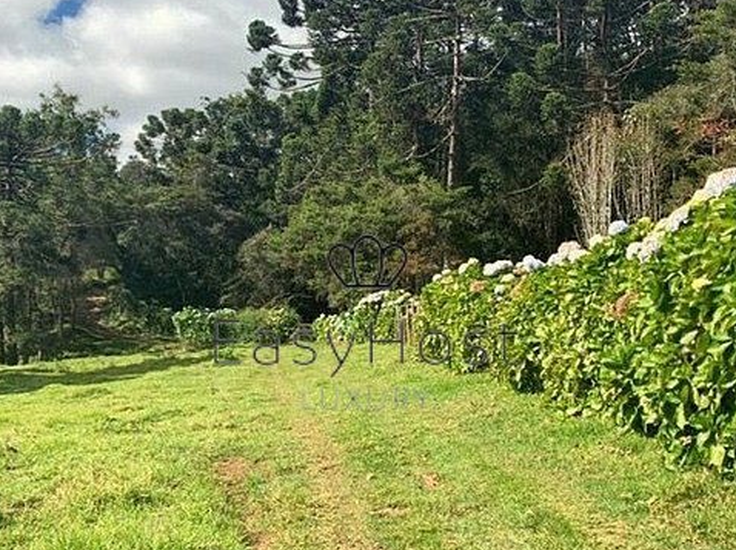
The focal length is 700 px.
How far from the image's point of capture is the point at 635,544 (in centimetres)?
320

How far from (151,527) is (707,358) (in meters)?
3.16

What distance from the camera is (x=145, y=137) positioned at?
4113 centimetres

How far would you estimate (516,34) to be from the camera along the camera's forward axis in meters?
27.7

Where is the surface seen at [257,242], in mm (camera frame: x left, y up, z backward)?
(4742, 1350, -30433)

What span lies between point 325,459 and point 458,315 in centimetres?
436

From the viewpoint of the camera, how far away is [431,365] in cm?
977

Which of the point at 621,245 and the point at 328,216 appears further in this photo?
the point at 328,216

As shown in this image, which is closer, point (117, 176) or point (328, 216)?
point (328, 216)

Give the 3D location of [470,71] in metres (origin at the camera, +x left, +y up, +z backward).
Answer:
(-4.11, 8.10, -28.86)

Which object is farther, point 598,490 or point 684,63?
point 684,63

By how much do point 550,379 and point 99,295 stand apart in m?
31.4

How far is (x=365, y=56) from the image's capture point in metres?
31.1

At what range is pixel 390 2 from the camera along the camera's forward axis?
31.6 m

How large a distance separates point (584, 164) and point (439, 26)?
1174 centimetres

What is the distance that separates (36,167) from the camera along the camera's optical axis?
3247 centimetres

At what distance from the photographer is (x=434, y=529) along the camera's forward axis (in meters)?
3.63

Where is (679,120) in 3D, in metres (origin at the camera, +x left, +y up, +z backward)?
(-8.96, 4.39, -20.58)

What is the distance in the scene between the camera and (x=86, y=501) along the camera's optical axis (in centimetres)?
420

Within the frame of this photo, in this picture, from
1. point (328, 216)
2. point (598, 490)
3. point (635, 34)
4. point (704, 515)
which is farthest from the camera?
point (635, 34)

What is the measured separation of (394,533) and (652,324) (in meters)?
2.15

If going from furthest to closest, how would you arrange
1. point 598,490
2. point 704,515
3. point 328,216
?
point 328,216, point 598,490, point 704,515

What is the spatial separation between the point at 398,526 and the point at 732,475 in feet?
5.98
